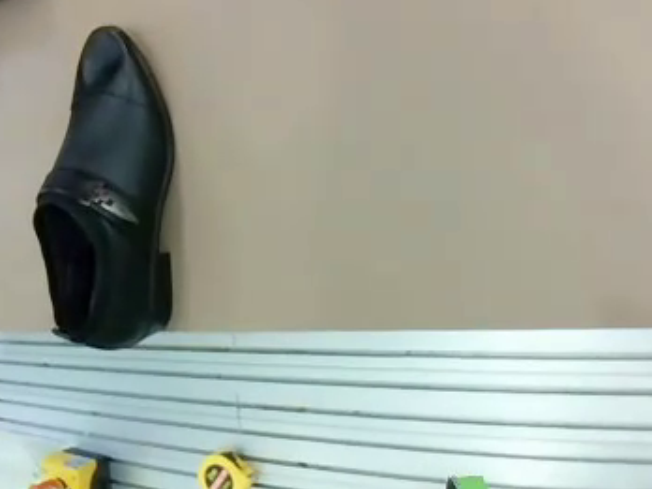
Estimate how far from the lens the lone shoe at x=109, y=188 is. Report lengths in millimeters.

513 millimeters.

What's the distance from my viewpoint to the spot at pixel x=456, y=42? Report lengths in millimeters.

445 millimeters.

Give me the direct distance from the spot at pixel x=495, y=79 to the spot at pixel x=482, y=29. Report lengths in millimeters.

36 millimeters.

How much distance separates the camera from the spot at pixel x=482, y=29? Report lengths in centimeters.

43.6 centimeters.

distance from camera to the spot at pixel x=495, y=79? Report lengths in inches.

17.2 inches.

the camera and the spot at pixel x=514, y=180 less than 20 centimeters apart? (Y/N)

N.

